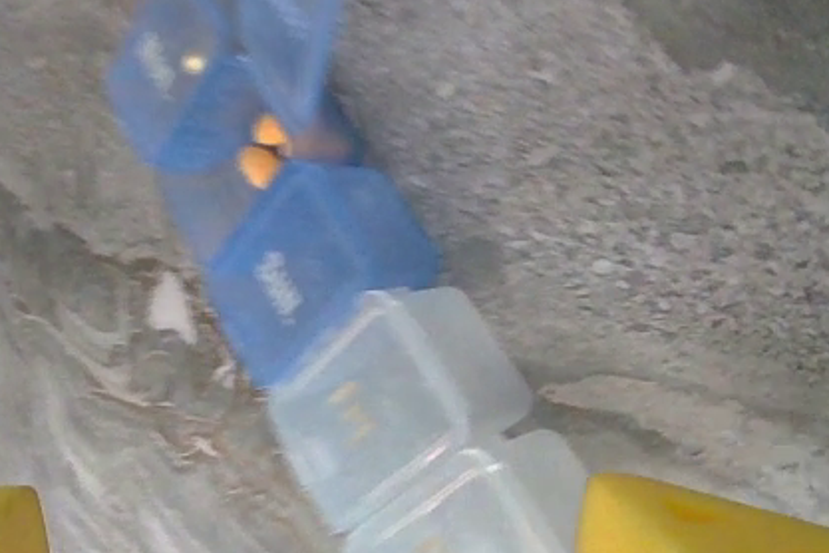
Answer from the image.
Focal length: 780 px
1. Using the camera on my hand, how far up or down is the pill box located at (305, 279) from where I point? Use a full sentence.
In the end effector frame, the vertical misalignment between the approach axis and the pill box located at (305, 279) is 0.4 cm up.
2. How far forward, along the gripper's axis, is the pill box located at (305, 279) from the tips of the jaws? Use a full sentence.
In the pointing direction, the distance still to close between the jaws and the pill box located at (305, 279) is 5.1 cm.
